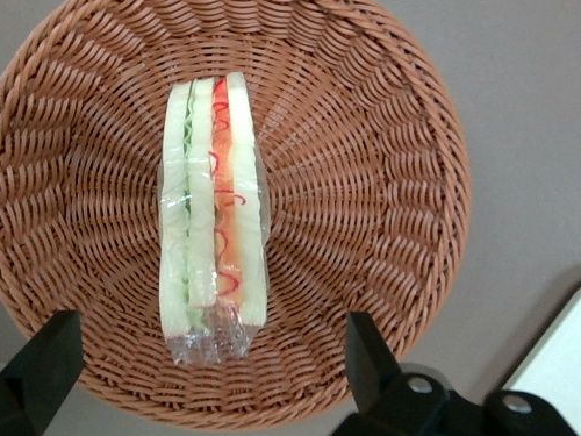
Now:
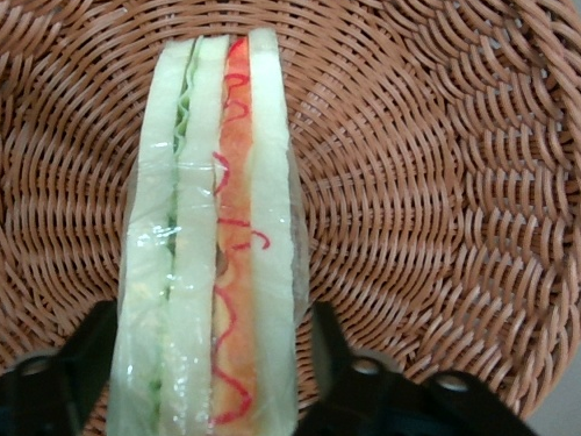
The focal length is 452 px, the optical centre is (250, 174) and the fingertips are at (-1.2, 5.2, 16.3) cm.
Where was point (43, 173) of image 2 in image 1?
[93, 179]
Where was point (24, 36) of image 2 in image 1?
[79, 87]
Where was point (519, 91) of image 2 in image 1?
[402, 100]
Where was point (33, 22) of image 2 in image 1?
[84, 77]
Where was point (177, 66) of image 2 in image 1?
[181, 100]
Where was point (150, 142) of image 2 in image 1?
[169, 148]
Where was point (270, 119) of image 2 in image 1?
[242, 129]
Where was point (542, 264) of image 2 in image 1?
[432, 212]
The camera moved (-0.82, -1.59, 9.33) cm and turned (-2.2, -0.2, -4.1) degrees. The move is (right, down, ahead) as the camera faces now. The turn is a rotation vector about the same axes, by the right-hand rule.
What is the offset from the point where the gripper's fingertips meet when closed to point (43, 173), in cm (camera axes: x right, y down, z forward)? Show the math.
Same point in image 1: (93, 179)
Lens distortion: small
Without the rotation = (93, 179) rotated by (2.2, 0.2, 4.1) degrees = (95, 150)
Disparity in x = 95 - 43 = 52 px
Pixels from centre = 95 - 250 = -155 px
Depth = (focal length * move right - pixels from centre * move ahead) / disparity = (452 * (-0.82) - (-155) * 9.33) / 52 = (-370.64 - (-1446.15)) / 52 = 1075.51 / 52 = 20.7 cm
Right of the camera = (x - centre x) * depth / focal length = (43 - 250) * 20.7 / 452 = -9.5 cm
Down from the camera = (y - centre y) * depth / focal length = (173 - 174) * 20.7 / 452 = 0.0 cm
From the fingertips = (right, down, depth) - fingertips = (-9.5, 0.0, 20.7) - (-1.2, 5.2, 16.3) = (-8.3, -5.2, 4.4) cm
Would closing now pinch that exact spot? no
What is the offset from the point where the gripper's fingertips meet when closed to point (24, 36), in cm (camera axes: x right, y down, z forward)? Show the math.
Same point in image 1: (79, 87)
Lens distortion: small
Without the rotation = (79, 87) rotated by (2.2, 0.2, 4.1) degrees = (87, 57)
Disparity in x = 87 - 24 = 63 px
Pixels from centre = 87 - 250 = -163 px
Depth = (focal length * move right - pixels from centre * move ahead) / disparity = (452 * (-0.82) - (-163) * 9.33) / 63 = (-370.64 - (-1520.79)) / 63 = 1150.15 / 63 = 18.3 cm
Right of the camera = (x - centre x) * depth / focal length = (24 - 250) * 18.3 / 452 = -9.2 cm
Down from the camera = (y - centre y) * depth / focal length = (36 - 174) * 18.3 / 452 = -5.6 cm
From the fingertips = (right, down, depth) - fingertips = (-9.2, -5.6, 18.3) - (-1.2, 5.2, 16.3) = (-8.0, -10.8, 2.0) cm
Would closing now pinch that exact spot? no
